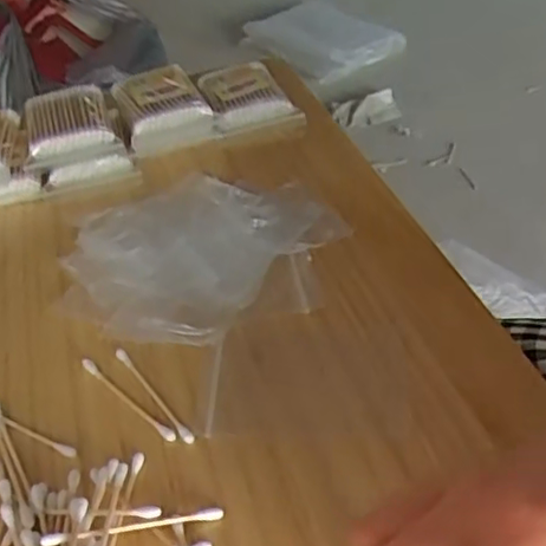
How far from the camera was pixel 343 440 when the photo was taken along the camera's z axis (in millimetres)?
320

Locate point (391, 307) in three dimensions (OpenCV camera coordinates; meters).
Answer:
(0.065, 0.019, 0.382)

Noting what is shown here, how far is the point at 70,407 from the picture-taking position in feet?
1.136

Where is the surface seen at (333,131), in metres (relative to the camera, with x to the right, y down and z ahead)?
(0.047, -0.109, 0.542)

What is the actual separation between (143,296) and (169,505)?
0.125 meters

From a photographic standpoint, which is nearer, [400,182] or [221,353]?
[221,353]

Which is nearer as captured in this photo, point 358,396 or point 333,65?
point 358,396

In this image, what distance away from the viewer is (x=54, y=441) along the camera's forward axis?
0.332m

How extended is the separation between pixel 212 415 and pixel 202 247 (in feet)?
0.395

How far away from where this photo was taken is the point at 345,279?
1.313 feet

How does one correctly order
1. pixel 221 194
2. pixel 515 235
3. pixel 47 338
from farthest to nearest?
pixel 515 235 > pixel 221 194 > pixel 47 338

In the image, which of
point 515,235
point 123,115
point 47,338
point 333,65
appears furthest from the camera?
point 333,65

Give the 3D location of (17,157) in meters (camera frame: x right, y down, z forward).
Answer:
(-0.183, -0.082, 0.508)

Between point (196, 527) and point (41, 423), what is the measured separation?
10.0cm

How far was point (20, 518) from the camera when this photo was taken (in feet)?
0.958

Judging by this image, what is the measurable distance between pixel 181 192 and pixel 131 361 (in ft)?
0.496

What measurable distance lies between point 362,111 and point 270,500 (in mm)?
1664

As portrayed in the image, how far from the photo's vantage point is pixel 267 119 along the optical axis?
52.9 cm

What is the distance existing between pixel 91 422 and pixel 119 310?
2.71 inches

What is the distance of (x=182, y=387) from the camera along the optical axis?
345mm

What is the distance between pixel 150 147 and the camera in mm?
513

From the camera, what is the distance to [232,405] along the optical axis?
336mm

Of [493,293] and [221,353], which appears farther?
[493,293]
